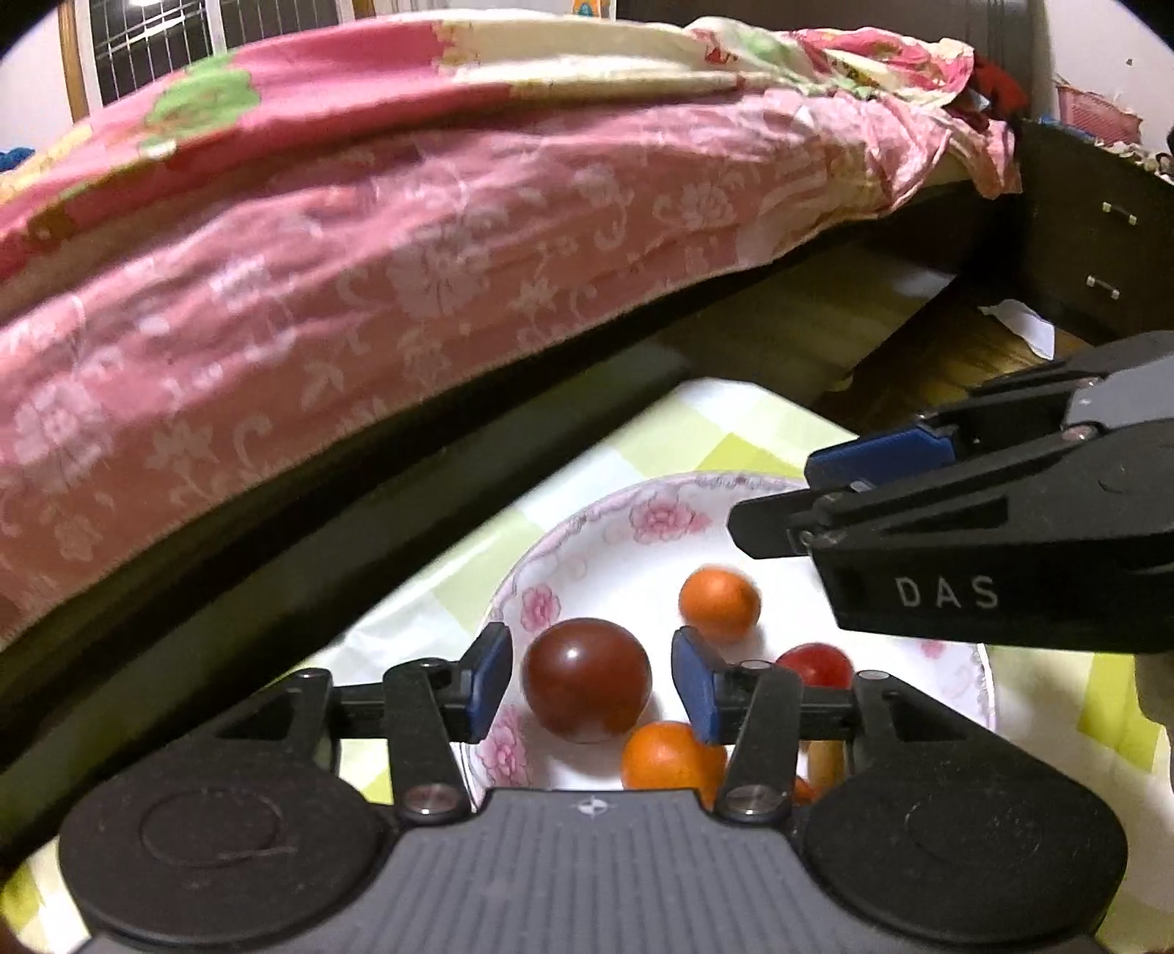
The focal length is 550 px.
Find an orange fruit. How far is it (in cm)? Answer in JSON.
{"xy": [720, 604], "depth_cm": 19.3}
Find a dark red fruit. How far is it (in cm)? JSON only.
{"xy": [585, 679], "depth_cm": 15.8}
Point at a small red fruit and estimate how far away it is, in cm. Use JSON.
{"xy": [819, 665], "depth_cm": 16.1}
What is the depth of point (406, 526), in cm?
22.8
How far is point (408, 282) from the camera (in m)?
0.19
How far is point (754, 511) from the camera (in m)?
0.16
